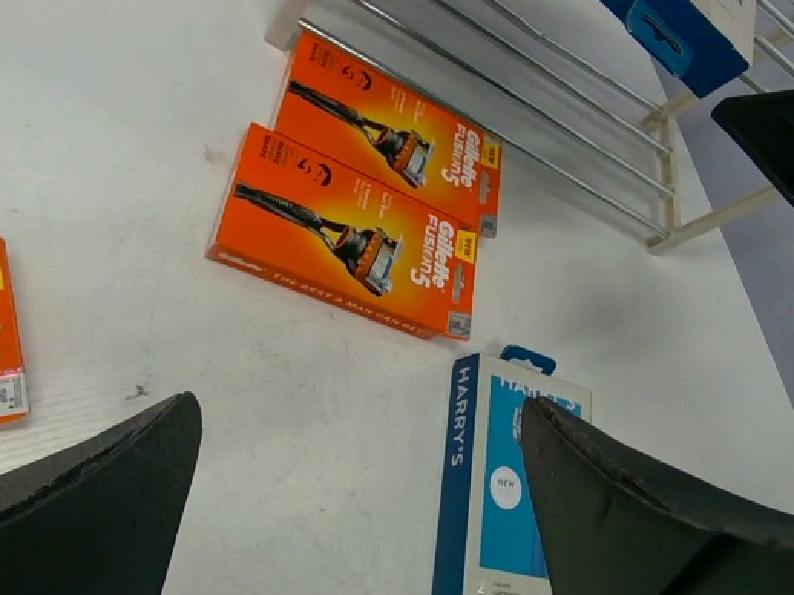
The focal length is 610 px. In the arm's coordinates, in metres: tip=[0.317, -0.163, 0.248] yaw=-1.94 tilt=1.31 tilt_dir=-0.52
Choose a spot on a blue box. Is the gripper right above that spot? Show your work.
Blue box: at (690, 11)
Spot straight below the gripper: (170, 500)
Gap right in the picture ≈ 0.204 m
Gap up in the picture ≈ 0.262 m
Picture right, in the arm's axes = (cos(yaw), sin(yaw)) = (cos(-1.94), sin(-1.94)) = (-0.361, -0.933)
Picture up, in the arm's axes = (-sin(yaw), cos(yaw)) = (0.933, -0.361)
Move = gap right · picture right + gap up · picture up = 0.204 · (-0.361, -0.933) + 0.262 · (0.933, -0.361) = (0.171, -0.285) m
Target = tip + move = (0.317, -0.163) + (0.171, -0.285) = (0.488, -0.448) m
Length of the move = √(0.171² + (-0.285)²) = 0.332 m
Lined up (within 0.02 m)? 0.332 ≥ 0.02, so no
